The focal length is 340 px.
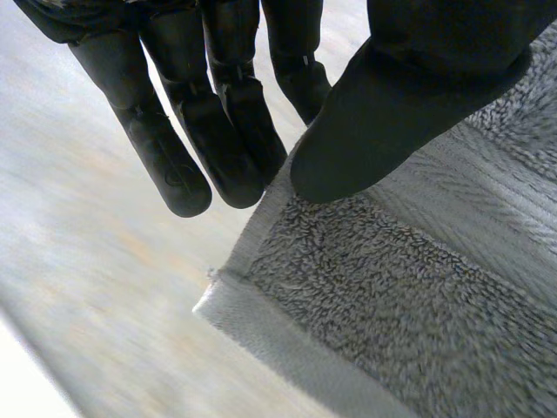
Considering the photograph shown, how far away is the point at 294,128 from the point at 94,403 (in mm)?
536

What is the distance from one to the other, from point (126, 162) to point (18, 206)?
0.638 feet

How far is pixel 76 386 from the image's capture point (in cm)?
51.9

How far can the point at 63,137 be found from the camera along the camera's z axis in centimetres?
59.2

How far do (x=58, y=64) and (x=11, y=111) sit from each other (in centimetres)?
11.6

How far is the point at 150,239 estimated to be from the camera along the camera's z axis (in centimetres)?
55.8

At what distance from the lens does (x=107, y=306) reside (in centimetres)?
54.0

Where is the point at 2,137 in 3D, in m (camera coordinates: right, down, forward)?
(-0.486, -0.131, 0.594)

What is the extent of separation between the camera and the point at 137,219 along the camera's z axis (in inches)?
22.21

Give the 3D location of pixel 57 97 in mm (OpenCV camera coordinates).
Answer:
(-396, -204, 606)

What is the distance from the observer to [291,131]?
582mm

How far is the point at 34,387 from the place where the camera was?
0.500 m

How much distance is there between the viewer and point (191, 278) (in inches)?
21.49

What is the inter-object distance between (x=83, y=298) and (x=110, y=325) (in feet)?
0.206

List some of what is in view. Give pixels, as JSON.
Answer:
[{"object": "towel", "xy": [409, 305]}]
